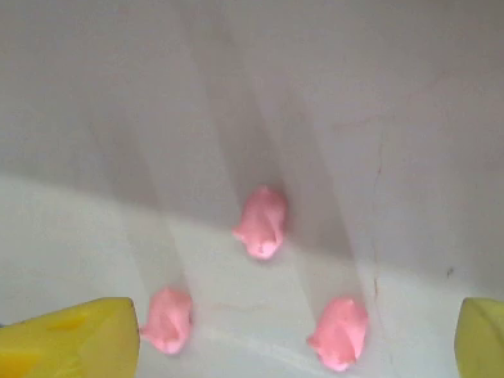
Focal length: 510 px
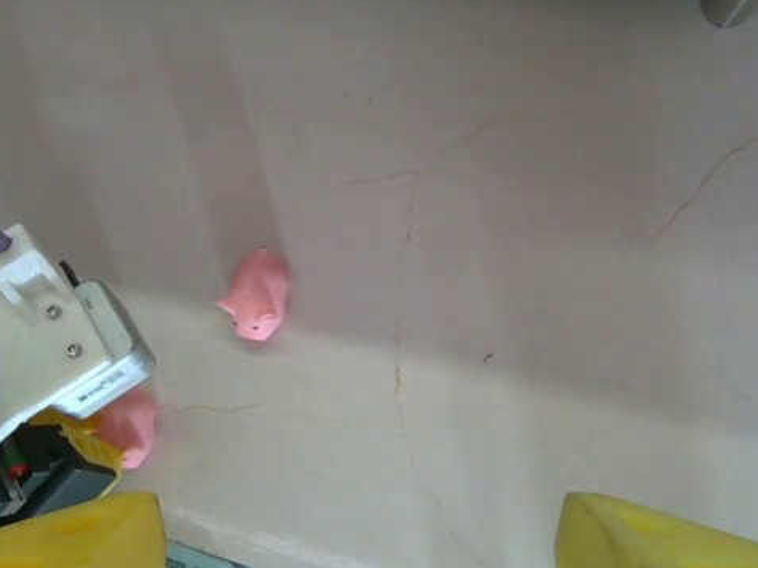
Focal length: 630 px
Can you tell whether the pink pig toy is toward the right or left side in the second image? left
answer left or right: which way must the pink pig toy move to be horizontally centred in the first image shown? right
